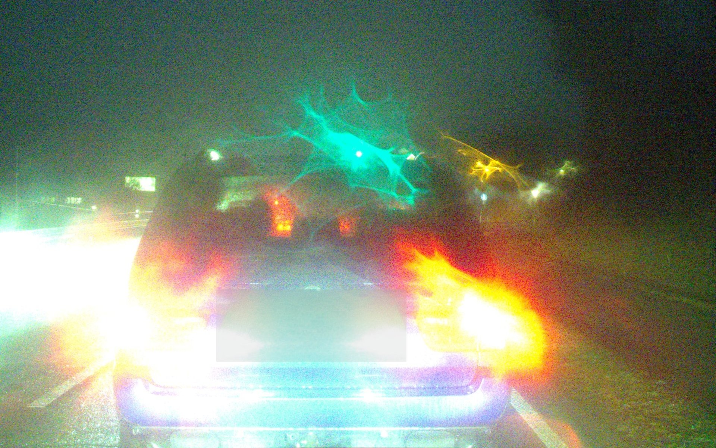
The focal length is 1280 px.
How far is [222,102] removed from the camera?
5352 mm

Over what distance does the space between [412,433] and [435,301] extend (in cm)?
54

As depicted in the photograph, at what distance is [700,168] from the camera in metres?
31.3

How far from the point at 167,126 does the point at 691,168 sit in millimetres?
27533

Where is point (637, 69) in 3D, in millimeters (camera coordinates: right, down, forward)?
(7952, -4193, 36033)

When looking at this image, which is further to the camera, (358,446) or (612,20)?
(612,20)

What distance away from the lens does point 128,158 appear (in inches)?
210

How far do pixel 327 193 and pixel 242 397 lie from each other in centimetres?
95

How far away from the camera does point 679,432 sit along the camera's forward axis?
7809mm

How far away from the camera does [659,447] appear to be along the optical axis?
295 inches

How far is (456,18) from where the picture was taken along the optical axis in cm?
531

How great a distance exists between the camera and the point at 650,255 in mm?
29104

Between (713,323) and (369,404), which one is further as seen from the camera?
(713,323)

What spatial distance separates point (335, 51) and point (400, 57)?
288 millimetres

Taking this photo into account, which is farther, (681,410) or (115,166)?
(681,410)

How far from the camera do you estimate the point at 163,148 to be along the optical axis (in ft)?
17.5

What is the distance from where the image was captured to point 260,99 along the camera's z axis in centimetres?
524

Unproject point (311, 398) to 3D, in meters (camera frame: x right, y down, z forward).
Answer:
(-0.18, 0.73, 5.27)

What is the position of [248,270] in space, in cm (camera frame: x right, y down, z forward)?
(-45, 21, 530)

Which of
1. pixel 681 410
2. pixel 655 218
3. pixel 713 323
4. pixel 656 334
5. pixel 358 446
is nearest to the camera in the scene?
pixel 358 446

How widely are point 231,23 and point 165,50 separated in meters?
0.30

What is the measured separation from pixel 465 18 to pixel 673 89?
29959mm

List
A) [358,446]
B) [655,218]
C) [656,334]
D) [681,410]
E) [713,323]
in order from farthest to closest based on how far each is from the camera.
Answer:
1. [655,218]
2. [713,323]
3. [656,334]
4. [681,410]
5. [358,446]
